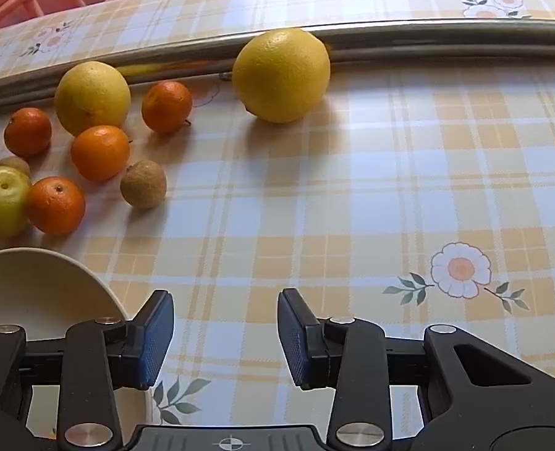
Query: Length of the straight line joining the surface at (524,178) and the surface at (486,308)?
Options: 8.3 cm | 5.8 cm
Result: 8.3 cm
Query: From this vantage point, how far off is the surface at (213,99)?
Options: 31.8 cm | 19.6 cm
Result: 31.8 cm
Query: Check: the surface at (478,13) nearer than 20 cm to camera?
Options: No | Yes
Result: No
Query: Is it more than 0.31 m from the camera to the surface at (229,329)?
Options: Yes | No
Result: No
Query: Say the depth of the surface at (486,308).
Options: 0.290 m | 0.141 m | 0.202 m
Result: 0.202 m
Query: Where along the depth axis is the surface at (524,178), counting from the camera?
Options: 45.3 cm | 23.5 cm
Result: 23.5 cm
